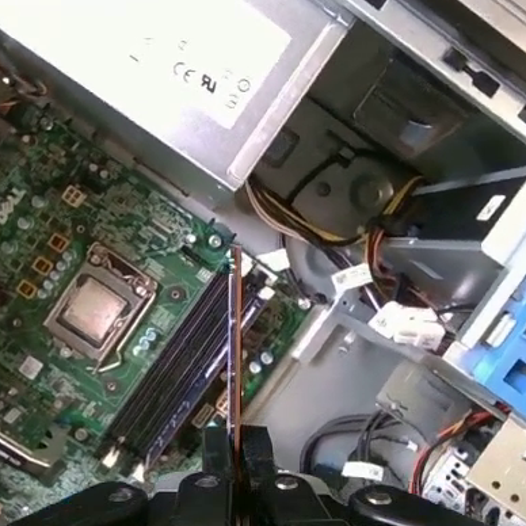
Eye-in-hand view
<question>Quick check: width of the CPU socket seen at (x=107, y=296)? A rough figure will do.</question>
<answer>about 5 centimeters</answer>
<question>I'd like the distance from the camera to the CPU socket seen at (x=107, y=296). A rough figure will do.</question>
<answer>about 35 centimeters</answer>
